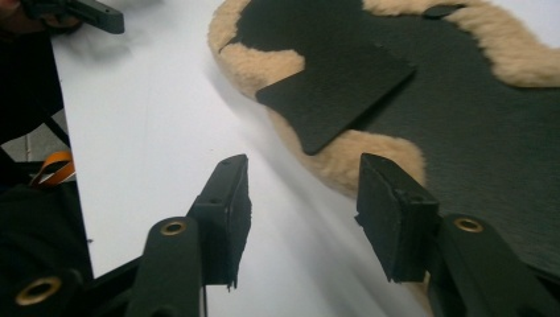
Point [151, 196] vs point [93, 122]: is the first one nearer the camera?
yes
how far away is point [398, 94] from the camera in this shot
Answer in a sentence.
The z-distance from the camera to point [398, 94] is 14.2 centimetres.
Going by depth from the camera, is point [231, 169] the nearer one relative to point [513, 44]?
yes
